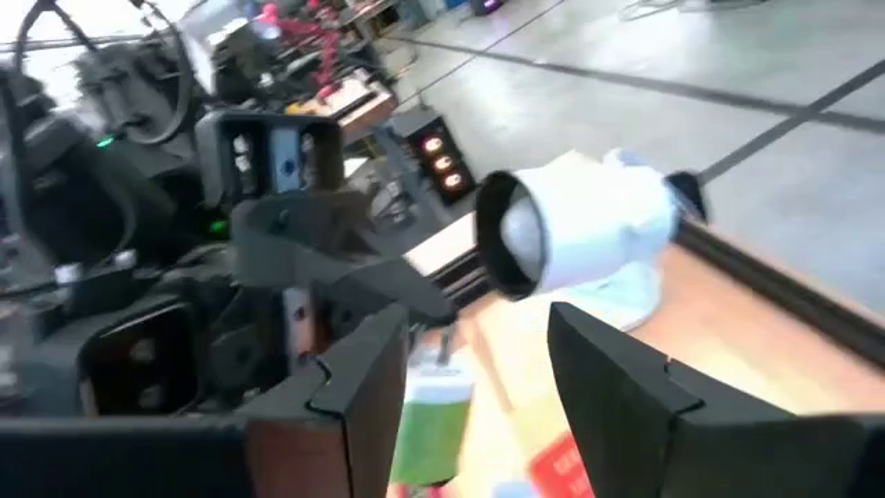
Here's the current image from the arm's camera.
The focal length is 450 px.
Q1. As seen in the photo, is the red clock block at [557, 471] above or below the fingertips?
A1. In the photo, the red clock block at [557, 471] is below the fingertips.

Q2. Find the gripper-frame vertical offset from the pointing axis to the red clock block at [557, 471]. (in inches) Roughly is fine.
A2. You'd move 8in down.

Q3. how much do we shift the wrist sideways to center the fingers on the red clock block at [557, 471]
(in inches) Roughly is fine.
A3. 3in to the right, approximately.

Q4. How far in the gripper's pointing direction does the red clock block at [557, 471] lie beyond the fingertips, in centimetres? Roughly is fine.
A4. About 13cm along the axis.

